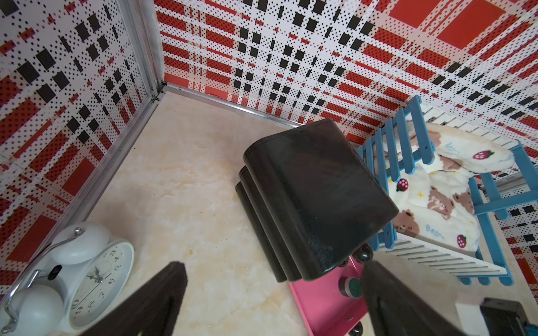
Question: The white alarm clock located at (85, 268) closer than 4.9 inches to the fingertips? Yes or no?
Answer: no

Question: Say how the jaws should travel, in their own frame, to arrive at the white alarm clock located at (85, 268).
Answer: left 8.5 inches, down 4.4 inches, forward 3.3 inches

